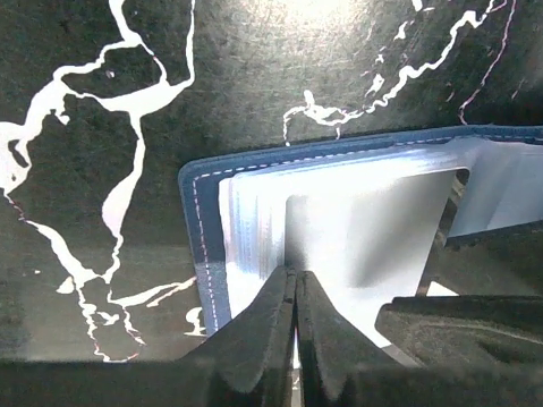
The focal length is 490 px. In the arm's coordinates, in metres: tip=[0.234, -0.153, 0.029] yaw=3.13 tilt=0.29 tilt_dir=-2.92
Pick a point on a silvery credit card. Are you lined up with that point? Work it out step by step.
Silvery credit card: at (374, 240)
Going straight down, the gripper lands at: (282, 245)
Error right in the image ≈ 0.027 m
Error up in the image ≈ 0.004 m
Image right, in the arm's axes = (cos(yaw), sin(yaw)) = (cos(3.13), sin(3.13)) = (-1.000, 0.012)
Image up, in the arm's axes = (-sin(yaw), cos(yaw)) = (-0.012, -1.000)
Move = error right × image right + error up × image up = 0.027 × (-1.000, 0.012) + 0.004 × (-0.012, -1.000) = (-0.027, -0.004) m
New position = tip + move = (0.234, -0.153) + (-0.027, -0.004) = (0.207, -0.157) m
Distance to move = √((-0.027)² + (-0.004)²) = 0.027 m
Lined up (within 0.02 m)? 0.027 ≥ 0.02, so no
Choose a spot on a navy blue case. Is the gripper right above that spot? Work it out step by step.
Navy blue case: at (201, 222)
Going straight down, the gripper lands at: (282, 245)
Error right in the image ≈ -0.024 m
Error up in the image ≈ 0.020 m
Image right, in the arm's axes = (cos(yaw), sin(yaw)) = (cos(3.13), sin(3.13)) = (-1.000, 0.012)
Image up, in the arm's axes = (-sin(yaw), cos(yaw)) = (-0.012, -1.000)
Move = error right × image right + error up × image up = -0.024 × (-1.000, 0.012) + 0.020 × (-0.012, -1.000) = (0.024, -0.020) m
New position = tip + move = (0.234, -0.153) + (0.024, -0.020) = (0.258, -0.173) m
Distance to move = √(0.024² + (-0.020)²) = 0.031 m
Lined up (within 0.02 m)? 0.031 ≥ 0.02, so no
